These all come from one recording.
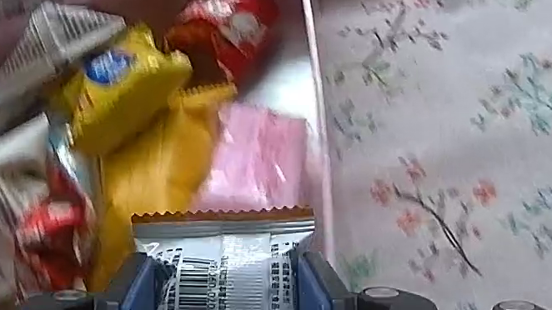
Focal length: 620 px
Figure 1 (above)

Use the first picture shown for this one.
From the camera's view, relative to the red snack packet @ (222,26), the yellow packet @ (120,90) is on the left.
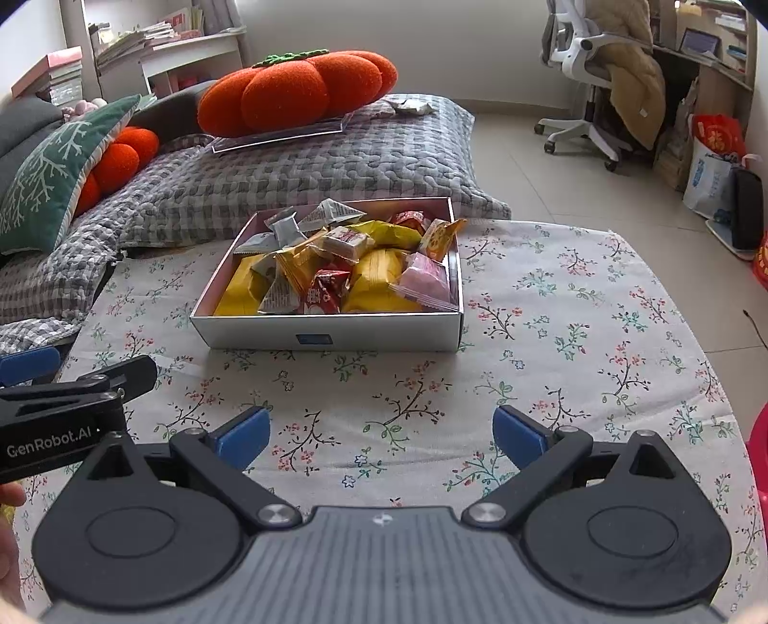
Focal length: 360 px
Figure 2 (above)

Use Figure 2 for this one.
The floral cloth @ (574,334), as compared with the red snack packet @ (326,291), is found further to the right in the image.
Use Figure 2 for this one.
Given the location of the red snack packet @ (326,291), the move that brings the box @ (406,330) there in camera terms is 6.5 cm to the left, 3.2 cm up and 0.4 cm forward.
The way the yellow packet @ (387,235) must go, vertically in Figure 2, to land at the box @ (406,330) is down.
